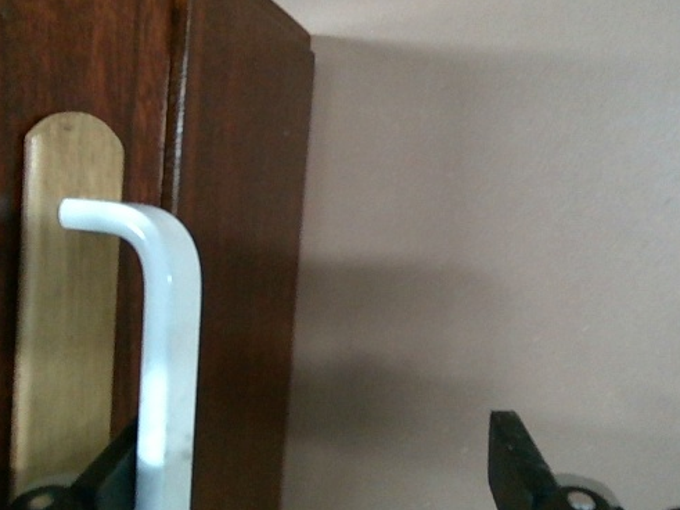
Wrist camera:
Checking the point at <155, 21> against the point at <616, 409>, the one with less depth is the point at <155, 21>.
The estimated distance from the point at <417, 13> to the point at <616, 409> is 20.0 cm.
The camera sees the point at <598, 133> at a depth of 22.4 cm.
